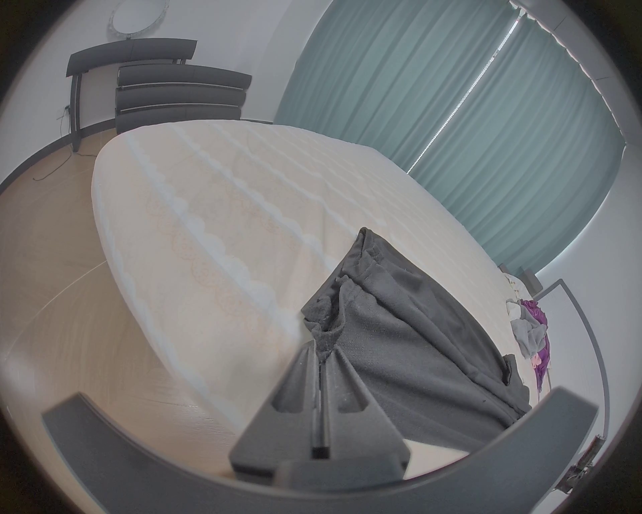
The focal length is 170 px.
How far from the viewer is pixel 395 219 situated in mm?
333

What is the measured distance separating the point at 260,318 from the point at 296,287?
3.9cm

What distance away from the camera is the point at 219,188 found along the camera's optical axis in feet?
0.540

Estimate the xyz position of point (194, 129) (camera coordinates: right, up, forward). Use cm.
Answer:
(-21.6, 22.0, 21.7)

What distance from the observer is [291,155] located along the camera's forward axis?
31.0cm

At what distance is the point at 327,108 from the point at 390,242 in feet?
6.359

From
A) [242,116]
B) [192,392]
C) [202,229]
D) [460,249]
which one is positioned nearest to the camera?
[192,392]

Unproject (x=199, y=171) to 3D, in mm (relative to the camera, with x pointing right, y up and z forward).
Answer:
(-142, 101, 167)

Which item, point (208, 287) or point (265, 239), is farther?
point (265, 239)

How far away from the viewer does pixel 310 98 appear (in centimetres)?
147.9

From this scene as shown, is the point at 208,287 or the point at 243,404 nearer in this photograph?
the point at 243,404

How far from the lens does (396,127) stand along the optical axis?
4.052 ft

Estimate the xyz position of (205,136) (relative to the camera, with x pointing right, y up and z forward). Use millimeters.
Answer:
(-189, 199, 218)

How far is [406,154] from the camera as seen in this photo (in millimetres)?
1304

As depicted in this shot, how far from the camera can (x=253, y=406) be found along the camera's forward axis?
3.06 inches

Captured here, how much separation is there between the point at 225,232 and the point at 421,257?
0.305 m

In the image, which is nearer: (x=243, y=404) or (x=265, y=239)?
(x=243, y=404)

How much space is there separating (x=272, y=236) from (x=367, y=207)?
0.207m

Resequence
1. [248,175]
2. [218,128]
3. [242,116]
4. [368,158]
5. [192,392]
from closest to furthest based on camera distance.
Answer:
[192,392] → [248,175] → [218,128] → [368,158] → [242,116]

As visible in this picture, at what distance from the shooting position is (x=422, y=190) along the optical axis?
87.3cm

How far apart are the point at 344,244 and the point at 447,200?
60.14 inches

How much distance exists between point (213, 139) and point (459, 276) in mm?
577

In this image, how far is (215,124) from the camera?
254mm
